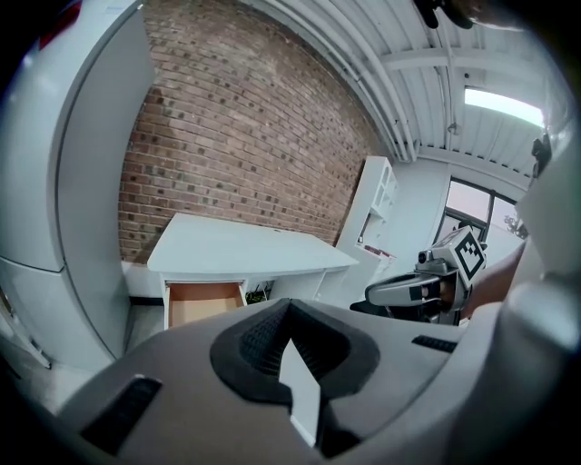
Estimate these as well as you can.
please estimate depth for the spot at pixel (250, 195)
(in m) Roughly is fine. about 1.02m
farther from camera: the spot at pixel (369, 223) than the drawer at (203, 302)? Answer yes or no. yes
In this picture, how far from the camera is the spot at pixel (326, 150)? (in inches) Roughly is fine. about 50in
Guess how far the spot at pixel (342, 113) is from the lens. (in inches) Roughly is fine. about 48in
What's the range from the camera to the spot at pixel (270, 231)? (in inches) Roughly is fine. about 44in
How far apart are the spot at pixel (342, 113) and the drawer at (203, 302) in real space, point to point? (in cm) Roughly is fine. about 207cm
